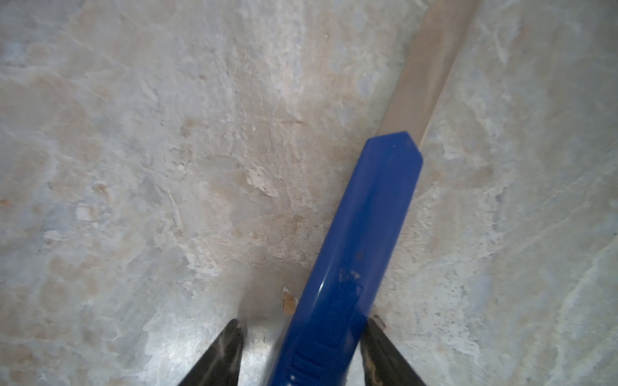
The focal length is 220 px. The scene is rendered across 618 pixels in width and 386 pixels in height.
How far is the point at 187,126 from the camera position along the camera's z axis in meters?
0.088

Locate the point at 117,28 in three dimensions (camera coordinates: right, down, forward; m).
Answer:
(-0.069, -0.065, 0.083)

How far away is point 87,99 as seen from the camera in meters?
0.085

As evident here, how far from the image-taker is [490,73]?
3.54 inches

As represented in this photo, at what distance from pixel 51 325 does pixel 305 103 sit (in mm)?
141

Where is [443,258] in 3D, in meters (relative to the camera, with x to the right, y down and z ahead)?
(0.066, 0.021, 0.098)

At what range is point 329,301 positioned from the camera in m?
0.080

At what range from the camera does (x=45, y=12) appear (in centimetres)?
8.2

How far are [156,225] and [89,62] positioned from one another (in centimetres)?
6.4

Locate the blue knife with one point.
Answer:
(354, 254)

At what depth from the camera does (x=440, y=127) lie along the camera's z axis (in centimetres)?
9.1

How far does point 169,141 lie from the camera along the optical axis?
88mm

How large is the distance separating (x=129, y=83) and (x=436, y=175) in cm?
13.1

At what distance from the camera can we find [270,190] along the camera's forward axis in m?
0.092

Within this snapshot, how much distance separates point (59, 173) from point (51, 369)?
3.25 inches
